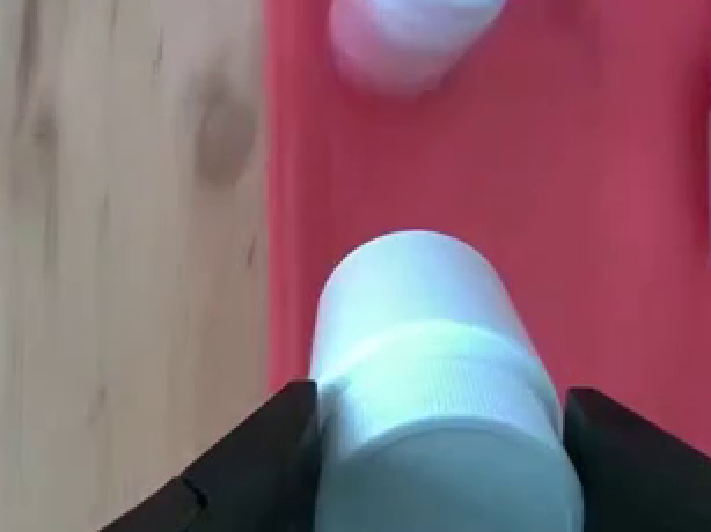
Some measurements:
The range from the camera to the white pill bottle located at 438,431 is 0.088m.
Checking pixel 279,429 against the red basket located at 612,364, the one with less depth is pixel 279,429.
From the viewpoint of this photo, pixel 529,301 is 0.236m away.
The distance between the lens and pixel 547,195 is 0.238m.
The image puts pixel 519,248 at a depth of 0.236m.
